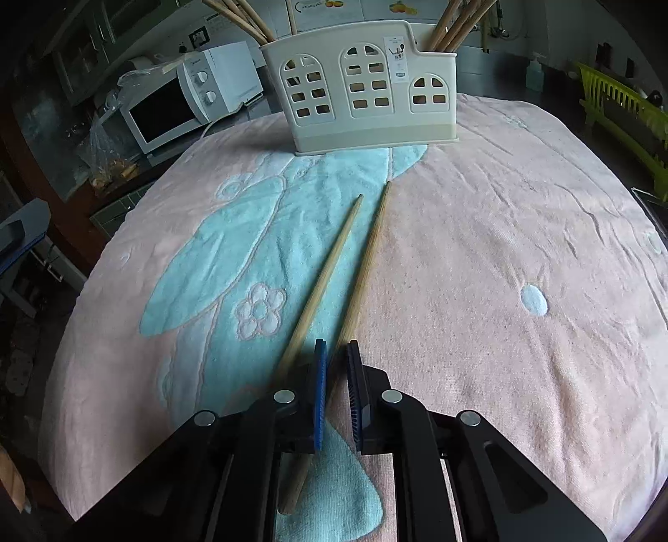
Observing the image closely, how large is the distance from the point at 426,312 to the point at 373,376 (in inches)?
2.22

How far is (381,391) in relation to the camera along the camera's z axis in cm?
8.4

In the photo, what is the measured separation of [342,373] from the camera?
0.124m

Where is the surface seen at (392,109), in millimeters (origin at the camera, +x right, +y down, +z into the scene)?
(61, -179, 214)

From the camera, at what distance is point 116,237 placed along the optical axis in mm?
294

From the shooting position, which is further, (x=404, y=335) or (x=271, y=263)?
(x=271, y=263)

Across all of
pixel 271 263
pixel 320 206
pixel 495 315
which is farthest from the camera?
pixel 320 206

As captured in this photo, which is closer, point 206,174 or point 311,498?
point 311,498

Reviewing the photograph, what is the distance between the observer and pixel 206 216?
0.787 feet

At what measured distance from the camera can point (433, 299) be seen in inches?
5.38

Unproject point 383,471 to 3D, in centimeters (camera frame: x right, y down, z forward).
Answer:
(2.3, 8.5, 9.2)

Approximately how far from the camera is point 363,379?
0.296 feet

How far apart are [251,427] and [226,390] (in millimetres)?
81

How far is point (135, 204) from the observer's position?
26.66 inches

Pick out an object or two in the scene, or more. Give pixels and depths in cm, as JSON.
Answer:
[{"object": "cream utensil holder", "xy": [367, 88], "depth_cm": 19.8}, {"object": "towel", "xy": [501, 250], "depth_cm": 14.2}]

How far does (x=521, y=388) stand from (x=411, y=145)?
251 mm

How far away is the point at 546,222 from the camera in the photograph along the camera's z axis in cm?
14.6

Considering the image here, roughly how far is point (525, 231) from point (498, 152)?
0.424 feet
